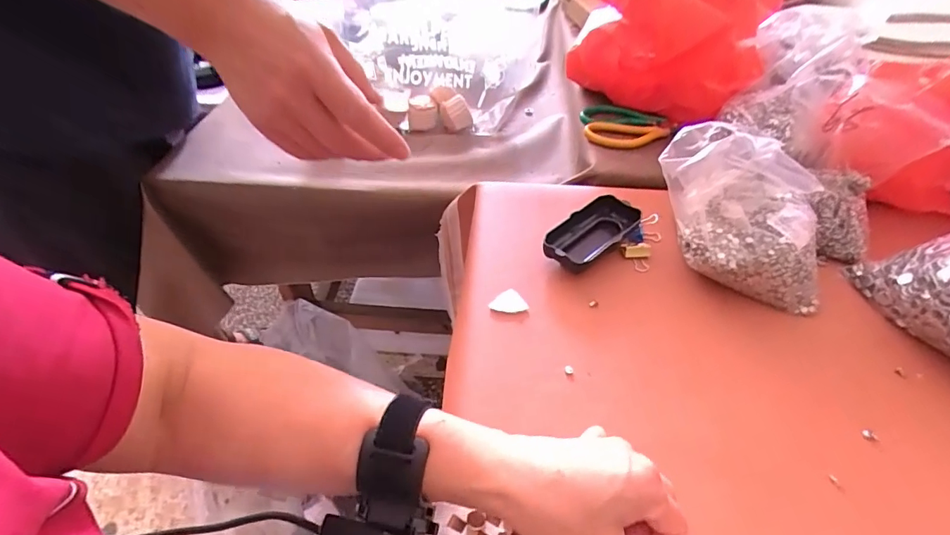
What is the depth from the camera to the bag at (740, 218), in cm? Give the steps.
Edge pixels: (733, 125), (733, 290)
Actual size across the view ≈ 14.5 cm
Size in the image = 290 − 125 = 165 px
Focal length ≈ 480 px
Distance from the camera = focal length × actual size / size in the image = 480 × 14.5 / 165 = 42.2 cm
